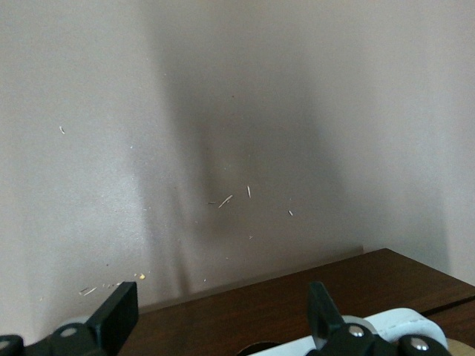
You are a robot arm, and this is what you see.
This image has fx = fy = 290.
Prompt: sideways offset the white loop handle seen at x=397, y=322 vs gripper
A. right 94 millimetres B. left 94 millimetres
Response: A. right 94 millimetres

